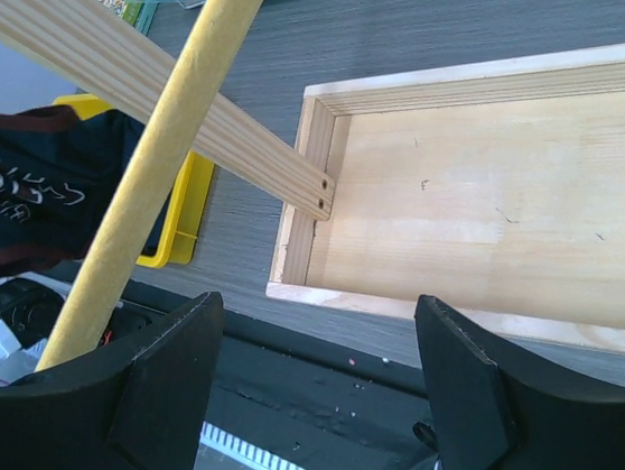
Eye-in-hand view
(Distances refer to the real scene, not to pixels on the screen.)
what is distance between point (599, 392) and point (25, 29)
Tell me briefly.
Straight-line distance, point (599, 392) to point (25, 29): 27.5 cm.
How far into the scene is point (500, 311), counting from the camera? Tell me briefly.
By my estimate, point (500, 311) is 37.9 cm from the camera.
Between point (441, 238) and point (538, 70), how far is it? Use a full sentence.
Measured point to point, point (538, 70) and point (441, 238) are 16.7 cm apart.
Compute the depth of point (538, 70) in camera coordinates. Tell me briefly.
The z-distance from the camera to point (538, 70) is 36.7 cm.
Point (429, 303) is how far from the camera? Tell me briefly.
Point (429, 303) sits 13.2 cm from the camera.
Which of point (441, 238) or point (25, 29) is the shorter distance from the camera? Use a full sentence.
Looking at point (441, 238) and point (25, 29), the camera sits closer to point (25, 29).
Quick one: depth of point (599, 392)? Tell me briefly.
Point (599, 392) has a depth from the camera of 6.5 cm.
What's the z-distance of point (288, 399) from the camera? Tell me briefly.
Point (288, 399) appears at a camera distance of 46.9 cm.
